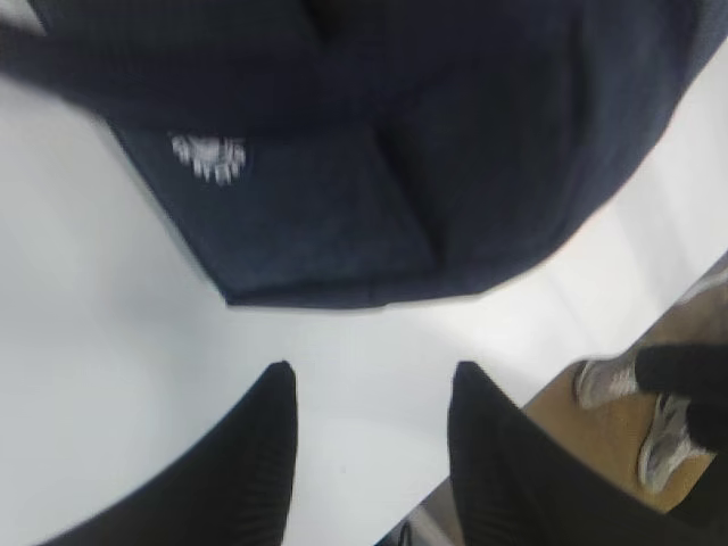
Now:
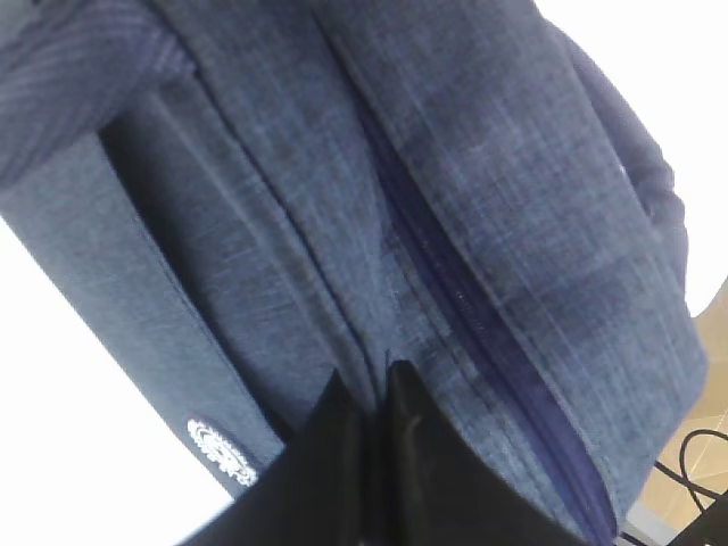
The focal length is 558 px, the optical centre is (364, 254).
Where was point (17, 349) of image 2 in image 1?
out of view
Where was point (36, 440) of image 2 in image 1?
out of view
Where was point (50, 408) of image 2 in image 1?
out of view
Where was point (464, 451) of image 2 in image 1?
on the gripper
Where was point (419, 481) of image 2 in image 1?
on the gripper
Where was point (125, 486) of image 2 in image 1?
out of view
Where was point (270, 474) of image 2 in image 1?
on the gripper
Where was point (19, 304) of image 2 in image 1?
out of view
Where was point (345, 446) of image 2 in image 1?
on the gripper
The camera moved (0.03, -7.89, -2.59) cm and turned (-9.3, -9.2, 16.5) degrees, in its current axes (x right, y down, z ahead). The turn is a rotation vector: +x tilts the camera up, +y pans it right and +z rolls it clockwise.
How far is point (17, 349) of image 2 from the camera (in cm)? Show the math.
Same point in image 1: out of view, so can't triangulate
Depth ~ 24.7 cm
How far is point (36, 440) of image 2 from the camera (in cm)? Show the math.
Same point in image 1: out of view, so can't triangulate
Depth ~ 25.0 cm
